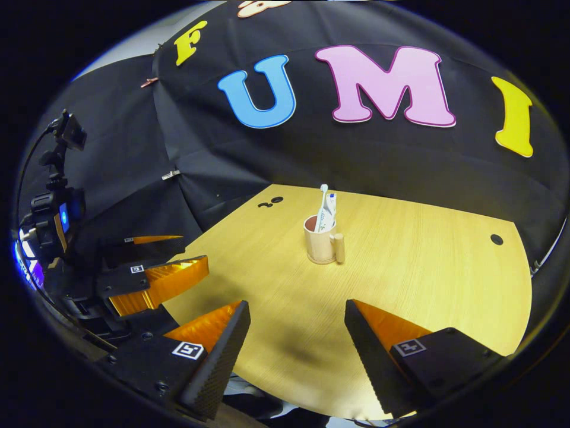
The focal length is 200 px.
the cup @ (320, 244) depth from viewpoint: 437 millimeters
the spot at pixel (309, 98) minus the spot at pixel (313, 295) depth: 100 millimeters
the spot at pixel (219, 205)/the spot at pixel (393, 178) farther from lens: the spot at pixel (219, 205)
depth at the spot at pixel (346, 97): 433 millimeters
